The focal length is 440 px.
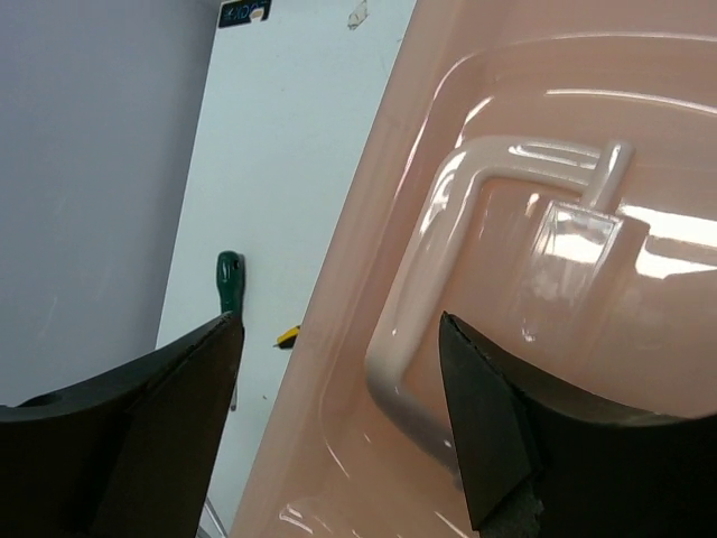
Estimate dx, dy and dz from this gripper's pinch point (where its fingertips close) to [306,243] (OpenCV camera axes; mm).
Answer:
(-52, -52, 340)

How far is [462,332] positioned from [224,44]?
24.88 inches

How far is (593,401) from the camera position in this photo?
0.077 meters

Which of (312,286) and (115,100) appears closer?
(312,286)

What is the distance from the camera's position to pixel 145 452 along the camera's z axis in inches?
3.24

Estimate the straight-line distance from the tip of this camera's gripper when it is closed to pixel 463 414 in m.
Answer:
0.051

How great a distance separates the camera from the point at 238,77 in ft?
1.919

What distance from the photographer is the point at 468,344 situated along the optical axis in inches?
4.50

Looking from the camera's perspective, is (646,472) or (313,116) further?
(313,116)

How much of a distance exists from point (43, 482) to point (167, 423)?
0.034 m

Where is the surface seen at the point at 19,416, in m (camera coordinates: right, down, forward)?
(-0.050, 0.021, 0.063)

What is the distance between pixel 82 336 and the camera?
622 mm

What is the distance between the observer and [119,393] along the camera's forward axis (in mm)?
79

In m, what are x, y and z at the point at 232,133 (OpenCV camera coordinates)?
(-0.168, -0.189, 0.583)

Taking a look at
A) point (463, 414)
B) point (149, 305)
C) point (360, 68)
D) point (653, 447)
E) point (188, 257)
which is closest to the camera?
point (653, 447)

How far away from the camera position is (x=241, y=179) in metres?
0.565

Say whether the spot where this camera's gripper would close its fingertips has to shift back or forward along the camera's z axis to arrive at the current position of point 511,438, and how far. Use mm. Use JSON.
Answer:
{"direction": "back", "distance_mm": 69}

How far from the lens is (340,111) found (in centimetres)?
47.2

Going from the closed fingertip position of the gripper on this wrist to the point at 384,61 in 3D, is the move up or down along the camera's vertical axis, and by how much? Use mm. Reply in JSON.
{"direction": "up", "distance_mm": 233}

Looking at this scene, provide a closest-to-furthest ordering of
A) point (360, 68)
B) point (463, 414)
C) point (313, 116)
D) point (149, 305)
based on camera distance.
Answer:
point (463, 414) < point (360, 68) < point (313, 116) < point (149, 305)

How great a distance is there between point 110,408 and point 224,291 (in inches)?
18.96

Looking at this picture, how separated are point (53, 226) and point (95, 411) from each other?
2.019 ft

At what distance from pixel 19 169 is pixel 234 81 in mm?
284

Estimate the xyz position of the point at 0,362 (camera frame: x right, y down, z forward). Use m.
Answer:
(-0.457, 0.111, 0.553)

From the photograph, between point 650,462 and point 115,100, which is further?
point 115,100

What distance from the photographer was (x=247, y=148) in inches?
22.16

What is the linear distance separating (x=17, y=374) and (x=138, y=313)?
0.550 feet
